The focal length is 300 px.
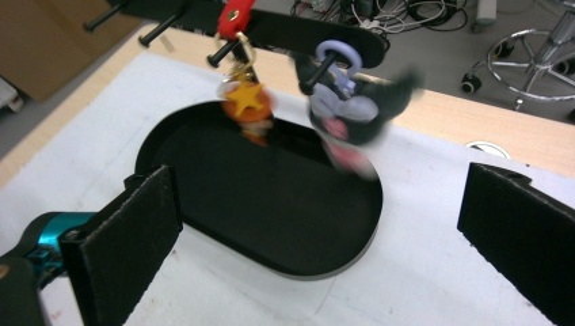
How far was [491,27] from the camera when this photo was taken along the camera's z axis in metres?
1.26

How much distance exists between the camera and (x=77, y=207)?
0.38 metres

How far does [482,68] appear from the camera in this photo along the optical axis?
1.13 m

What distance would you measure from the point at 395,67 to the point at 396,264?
3.770 ft

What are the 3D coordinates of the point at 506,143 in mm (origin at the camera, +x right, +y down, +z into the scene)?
(250, -22, 334)

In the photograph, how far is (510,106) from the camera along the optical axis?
1.03 m

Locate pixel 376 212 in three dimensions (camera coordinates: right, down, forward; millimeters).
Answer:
(87, 49, 287)

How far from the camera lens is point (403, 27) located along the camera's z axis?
1.35m

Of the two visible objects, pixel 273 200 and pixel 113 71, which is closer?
pixel 273 200

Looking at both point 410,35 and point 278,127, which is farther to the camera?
point 410,35

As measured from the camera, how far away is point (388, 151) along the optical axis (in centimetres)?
33.4

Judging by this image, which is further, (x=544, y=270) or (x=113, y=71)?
(x=113, y=71)

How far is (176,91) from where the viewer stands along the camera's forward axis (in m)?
0.45

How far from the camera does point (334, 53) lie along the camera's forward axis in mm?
164

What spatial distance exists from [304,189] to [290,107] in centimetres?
12.2

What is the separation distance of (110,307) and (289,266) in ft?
0.80

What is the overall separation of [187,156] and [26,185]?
246 millimetres

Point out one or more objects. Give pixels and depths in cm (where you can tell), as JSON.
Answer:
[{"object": "black metal rack", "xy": [305, 31], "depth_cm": 17.3}, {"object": "black oval metal tray", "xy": [305, 261], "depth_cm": 28.9}, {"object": "red strap", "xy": [235, 18], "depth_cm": 18.0}, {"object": "small plush keychain charm", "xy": [349, 116]}]
